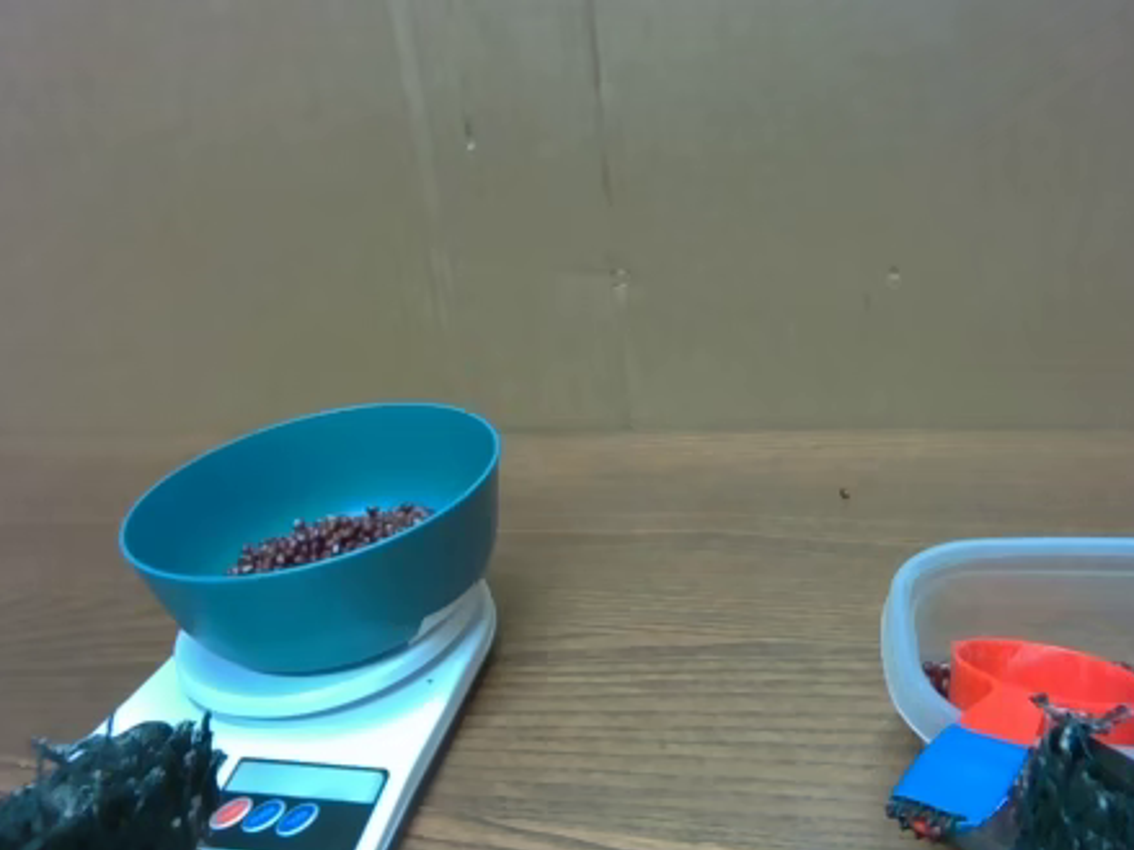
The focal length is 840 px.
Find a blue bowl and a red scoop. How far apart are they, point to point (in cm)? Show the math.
Blue bowl: at (311, 618), depth ≈ 32.3 cm
Red scoop: at (1000, 688), depth ≈ 25.9 cm
Difference in the image plane ≈ 23.8 cm
Depth difference = 32.3 − 25.9 = 6.4 cm
Distance = √(difference in the image plane² + depth difference²) = √(23.8² + 6.4²) = 24.6 cm
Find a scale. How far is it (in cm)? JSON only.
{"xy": [329, 737], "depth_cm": 34.1}
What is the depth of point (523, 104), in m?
0.57
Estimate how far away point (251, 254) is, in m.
0.67
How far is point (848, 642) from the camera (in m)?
0.40
